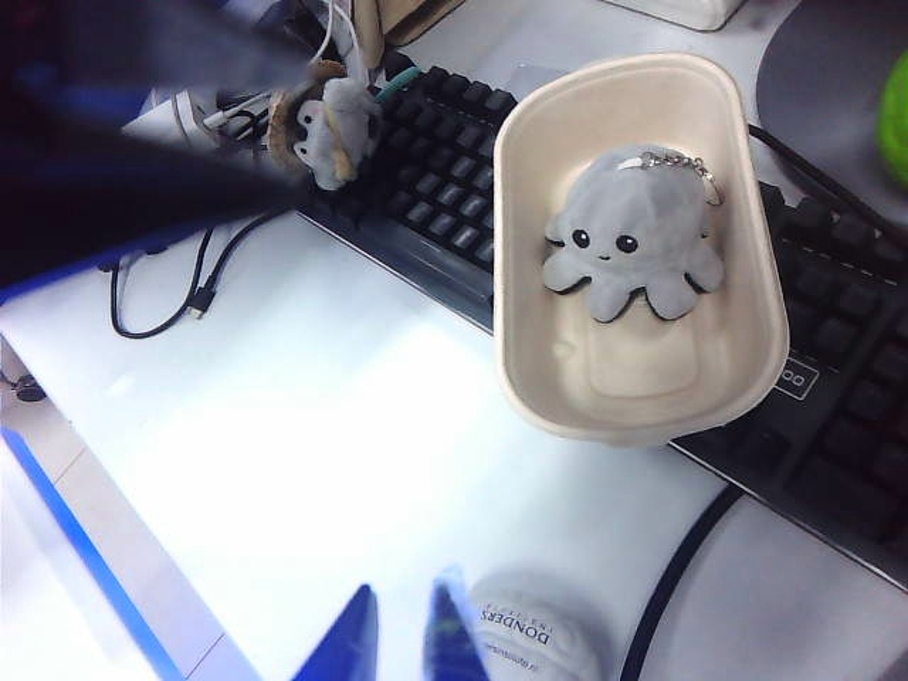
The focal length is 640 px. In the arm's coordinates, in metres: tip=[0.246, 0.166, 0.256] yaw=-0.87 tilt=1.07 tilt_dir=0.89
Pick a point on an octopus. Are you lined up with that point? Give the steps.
Octopus: pixel (632, 241)
Spot straight below the gripper: (620, 657)
Gap right in the image ≈ 0.032 m
Gap up in the image ≈ 0.156 m
Image right, in the arm's axes = (cos(yaw), sin(yaw)) = (cos(-0.87), sin(-0.87)) = (0.645, -0.764)
Image up, in the arm's axes = (-sin(yaw), cos(yaw)) = (0.764, 0.645)
Move = gap right × image right + gap up × image up = 0.032 × (0.645, -0.764) + 0.156 × (0.764, 0.645) = (0.140, 0.076) m
Goal = tip + move = (0.246, 0.166) + (0.140, 0.076) = (0.386, 0.242) m
Length of the move = √(0.140² + 0.076²) = 0.159 m
Lined up (within 0.02 m)? 0.159 ≥ 0.02, so no
